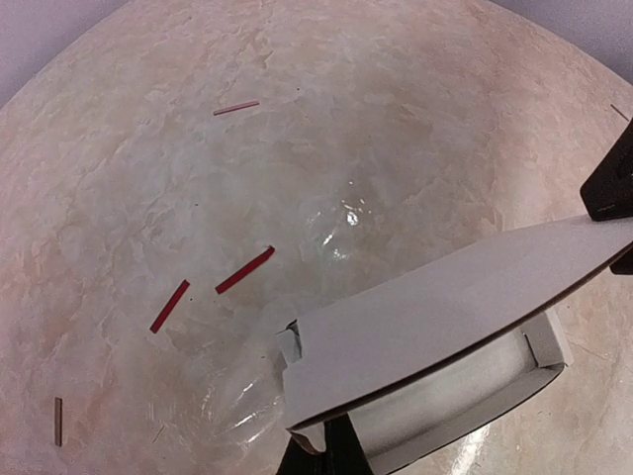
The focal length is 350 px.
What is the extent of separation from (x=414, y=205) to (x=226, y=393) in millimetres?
158

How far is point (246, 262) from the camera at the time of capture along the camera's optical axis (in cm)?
19.6

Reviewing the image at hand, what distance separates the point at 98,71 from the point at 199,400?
31.7cm

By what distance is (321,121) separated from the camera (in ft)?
0.803

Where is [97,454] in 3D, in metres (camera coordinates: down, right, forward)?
(0.122, -0.124, 0.142)

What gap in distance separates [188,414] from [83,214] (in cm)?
15.2

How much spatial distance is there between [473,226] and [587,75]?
0.327m

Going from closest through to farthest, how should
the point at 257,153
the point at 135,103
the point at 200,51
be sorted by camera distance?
the point at 257,153
the point at 135,103
the point at 200,51

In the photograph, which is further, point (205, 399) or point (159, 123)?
point (159, 123)

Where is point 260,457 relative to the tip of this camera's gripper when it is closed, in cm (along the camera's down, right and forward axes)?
(6.0, -3.0, 5.7)

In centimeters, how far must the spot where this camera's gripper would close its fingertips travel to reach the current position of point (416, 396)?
9.0

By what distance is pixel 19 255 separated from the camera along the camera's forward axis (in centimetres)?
19.0

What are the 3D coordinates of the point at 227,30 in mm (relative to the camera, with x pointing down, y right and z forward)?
(-208, -90, 299)

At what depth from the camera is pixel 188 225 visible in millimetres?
205

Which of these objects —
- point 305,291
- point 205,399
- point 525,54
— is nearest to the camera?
point 205,399

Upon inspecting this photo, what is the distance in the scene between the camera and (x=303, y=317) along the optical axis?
18.3 centimetres

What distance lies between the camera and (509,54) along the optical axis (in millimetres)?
308

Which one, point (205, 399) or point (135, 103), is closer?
point (205, 399)

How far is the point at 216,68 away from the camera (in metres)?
0.270

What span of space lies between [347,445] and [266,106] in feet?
0.779

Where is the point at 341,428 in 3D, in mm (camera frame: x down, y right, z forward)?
(45, 6, 74)

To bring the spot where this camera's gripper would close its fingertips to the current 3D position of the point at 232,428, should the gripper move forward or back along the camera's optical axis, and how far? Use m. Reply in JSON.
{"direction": "forward", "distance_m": 0.063}

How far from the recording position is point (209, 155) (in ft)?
0.750

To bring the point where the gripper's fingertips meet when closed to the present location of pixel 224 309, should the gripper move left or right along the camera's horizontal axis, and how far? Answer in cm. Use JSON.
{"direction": "left", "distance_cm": 5.2}

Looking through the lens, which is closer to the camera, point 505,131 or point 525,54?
point 505,131

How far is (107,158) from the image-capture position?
0.744ft

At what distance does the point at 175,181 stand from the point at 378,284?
146mm
